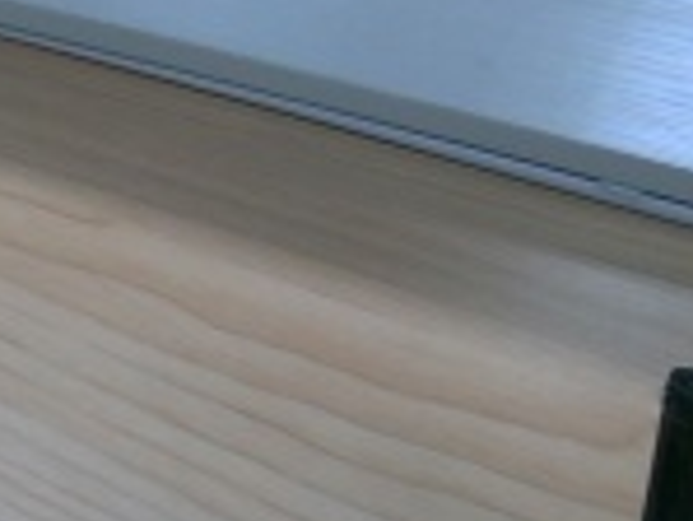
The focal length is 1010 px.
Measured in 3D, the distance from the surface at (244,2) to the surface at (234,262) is 9.5 cm.
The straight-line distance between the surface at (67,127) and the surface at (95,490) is 11.6 cm.
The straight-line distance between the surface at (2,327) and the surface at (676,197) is 16.3 cm.
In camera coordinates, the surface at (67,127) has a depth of 27.2 cm.
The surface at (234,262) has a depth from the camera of 24.2 cm.
